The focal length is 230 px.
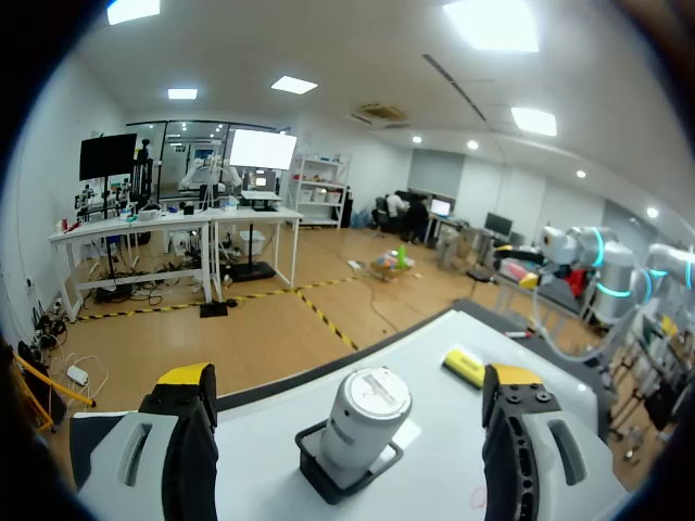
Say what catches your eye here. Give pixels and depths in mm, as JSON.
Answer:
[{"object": "probe", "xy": [368, 413], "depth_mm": 109}]

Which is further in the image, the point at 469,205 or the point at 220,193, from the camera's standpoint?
the point at 469,205

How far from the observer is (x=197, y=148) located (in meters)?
3.864

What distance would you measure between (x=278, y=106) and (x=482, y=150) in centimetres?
424.2

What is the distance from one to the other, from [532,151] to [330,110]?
12.652 feet

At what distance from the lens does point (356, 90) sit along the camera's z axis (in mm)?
2725

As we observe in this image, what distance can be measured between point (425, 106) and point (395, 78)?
2.987 ft

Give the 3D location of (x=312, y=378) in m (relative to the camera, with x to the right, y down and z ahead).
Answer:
(-0.069, 0.186, 0.354)

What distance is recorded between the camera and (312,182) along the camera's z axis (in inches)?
170.37

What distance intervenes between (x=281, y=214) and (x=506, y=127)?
11.446 ft

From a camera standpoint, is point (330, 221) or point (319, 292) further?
point (330, 221)

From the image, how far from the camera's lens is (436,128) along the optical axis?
3538 millimetres

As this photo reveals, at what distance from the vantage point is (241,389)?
1049 mm

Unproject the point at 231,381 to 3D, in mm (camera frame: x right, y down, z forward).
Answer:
(-692, 648, 1071)

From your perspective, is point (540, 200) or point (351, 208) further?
point (351, 208)

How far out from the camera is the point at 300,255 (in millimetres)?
3131

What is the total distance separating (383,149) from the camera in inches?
198.89

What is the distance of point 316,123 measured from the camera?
4.164m
